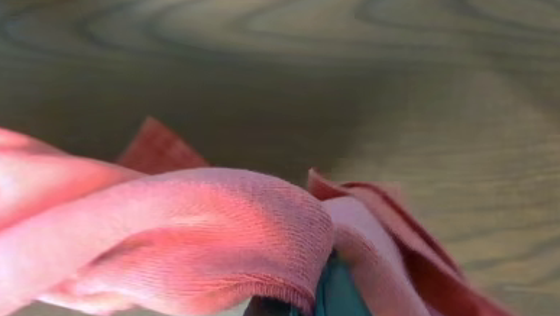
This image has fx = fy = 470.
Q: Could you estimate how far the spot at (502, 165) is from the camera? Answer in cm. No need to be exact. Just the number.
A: 40
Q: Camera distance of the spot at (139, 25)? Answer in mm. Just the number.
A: 531
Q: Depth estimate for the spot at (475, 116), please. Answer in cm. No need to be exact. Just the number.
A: 42
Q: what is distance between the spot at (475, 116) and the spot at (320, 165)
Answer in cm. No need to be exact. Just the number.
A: 15
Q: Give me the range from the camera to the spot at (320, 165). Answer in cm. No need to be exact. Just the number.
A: 44
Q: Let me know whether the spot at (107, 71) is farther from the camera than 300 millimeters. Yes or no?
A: yes
